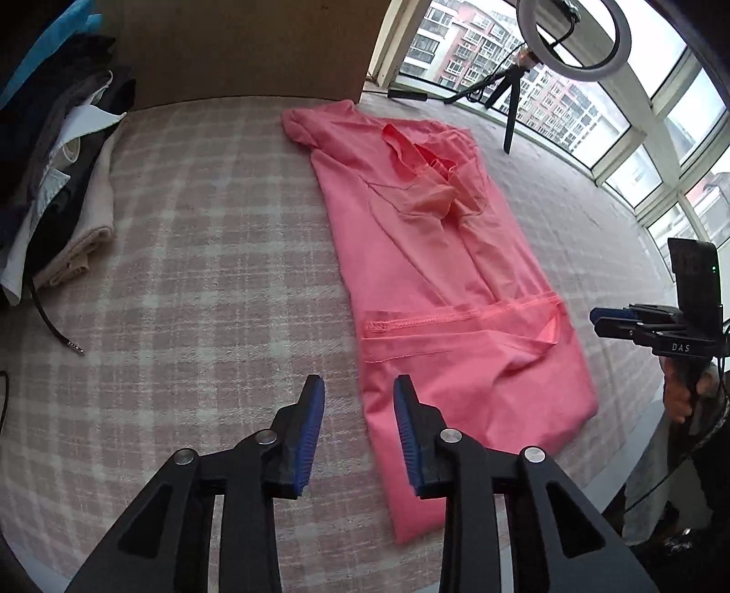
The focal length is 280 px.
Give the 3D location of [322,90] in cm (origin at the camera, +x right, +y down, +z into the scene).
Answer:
(-5.8, -32.5, 31.8)

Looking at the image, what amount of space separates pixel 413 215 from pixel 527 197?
0.273 metres

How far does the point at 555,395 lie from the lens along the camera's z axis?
0.694ft

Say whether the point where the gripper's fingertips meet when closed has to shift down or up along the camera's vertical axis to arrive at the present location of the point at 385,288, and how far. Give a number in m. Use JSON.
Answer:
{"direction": "up", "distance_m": 0.050}

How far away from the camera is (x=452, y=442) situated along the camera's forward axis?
70 millimetres

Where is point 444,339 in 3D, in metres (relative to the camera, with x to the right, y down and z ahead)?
(0.061, 0.022, 0.199)

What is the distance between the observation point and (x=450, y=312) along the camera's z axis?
0.212m

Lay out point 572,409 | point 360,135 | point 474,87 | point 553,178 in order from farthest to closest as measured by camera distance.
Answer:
point 553,178 → point 474,87 → point 360,135 → point 572,409

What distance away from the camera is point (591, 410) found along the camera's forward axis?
8.58 inches

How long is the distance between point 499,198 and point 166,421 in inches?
16.58

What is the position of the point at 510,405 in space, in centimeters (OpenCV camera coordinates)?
(12.1, 7.9, 19.4)

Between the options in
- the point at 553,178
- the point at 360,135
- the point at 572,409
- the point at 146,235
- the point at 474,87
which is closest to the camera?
the point at 146,235

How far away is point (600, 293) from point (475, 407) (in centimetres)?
37.4

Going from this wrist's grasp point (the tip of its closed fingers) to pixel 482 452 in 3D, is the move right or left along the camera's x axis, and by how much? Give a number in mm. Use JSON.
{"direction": "right", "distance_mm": 34}

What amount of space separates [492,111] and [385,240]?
2.022 ft

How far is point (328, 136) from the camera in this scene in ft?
0.826

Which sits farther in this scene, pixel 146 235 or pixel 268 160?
pixel 268 160

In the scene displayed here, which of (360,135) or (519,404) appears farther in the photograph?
(360,135)

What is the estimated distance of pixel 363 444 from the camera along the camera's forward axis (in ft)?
0.522

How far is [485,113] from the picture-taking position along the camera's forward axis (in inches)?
19.71

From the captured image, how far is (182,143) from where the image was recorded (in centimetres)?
21.8

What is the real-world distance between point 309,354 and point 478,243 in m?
0.195

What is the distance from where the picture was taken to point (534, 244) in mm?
314

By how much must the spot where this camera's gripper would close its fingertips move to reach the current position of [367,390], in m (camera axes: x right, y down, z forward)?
(0.004, 0.017, 0.041)

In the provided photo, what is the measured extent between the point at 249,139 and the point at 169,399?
10.37 inches

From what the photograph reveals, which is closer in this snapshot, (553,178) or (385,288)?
(385,288)

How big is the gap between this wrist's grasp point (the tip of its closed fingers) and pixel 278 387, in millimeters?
60
